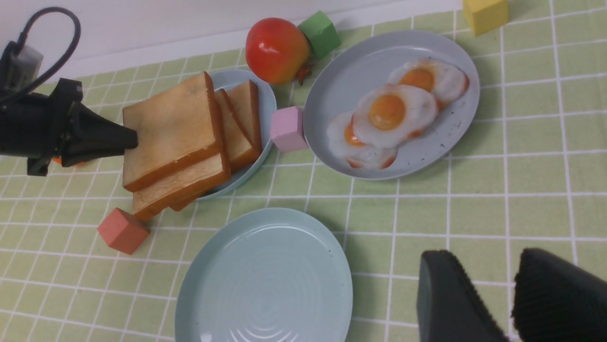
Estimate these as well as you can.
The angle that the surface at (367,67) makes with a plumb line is 86°.
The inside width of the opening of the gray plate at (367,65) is 0.172 metres.
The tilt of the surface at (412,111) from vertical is 80°.
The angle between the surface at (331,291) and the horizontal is 7°.
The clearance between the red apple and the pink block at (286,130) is 0.045 metres.
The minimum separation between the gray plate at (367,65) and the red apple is 0.020 metres.
